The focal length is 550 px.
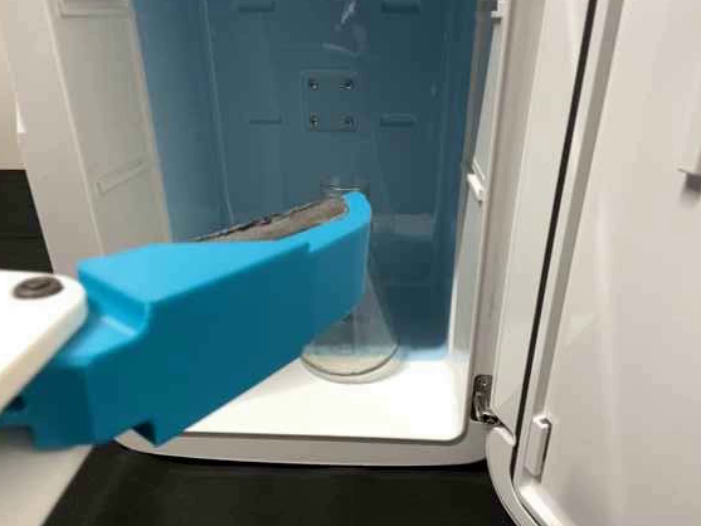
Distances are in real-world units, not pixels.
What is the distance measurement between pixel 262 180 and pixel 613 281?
0.33m

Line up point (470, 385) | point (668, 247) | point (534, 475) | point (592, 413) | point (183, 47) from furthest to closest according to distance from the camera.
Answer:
point (183, 47), point (470, 385), point (534, 475), point (592, 413), point (668, 247)

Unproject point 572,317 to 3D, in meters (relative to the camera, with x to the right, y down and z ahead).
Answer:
(0.103, 0.026, 0.254)

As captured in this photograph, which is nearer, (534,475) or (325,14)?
(534,475)

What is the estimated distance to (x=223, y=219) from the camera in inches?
19.48

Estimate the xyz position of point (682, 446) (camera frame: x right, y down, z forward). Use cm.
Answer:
(12.8, 7.0, 20.8)

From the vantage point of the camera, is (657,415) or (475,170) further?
(475,170)

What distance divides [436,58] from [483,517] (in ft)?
1.09

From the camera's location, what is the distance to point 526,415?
29.0cm

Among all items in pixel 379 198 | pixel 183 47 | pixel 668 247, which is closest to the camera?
pixel 668 247

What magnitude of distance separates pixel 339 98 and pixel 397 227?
5.02 inches

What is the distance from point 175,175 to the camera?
1.300 feet

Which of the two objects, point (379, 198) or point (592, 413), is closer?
point (592, 413)

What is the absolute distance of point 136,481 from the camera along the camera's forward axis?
0.37 meters

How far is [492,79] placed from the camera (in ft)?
0.91

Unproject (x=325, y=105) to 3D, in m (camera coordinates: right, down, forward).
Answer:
(-0.021, -0.131, 0.458)

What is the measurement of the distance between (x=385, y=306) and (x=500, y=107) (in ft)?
0.64

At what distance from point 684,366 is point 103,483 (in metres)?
0.35

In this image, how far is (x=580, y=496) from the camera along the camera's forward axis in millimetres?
268

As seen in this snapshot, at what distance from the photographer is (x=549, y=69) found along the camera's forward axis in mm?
242

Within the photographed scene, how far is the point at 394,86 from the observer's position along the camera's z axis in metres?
0.45

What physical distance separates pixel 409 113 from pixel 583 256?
9.99 inches

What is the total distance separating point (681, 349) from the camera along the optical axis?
7.98 inches
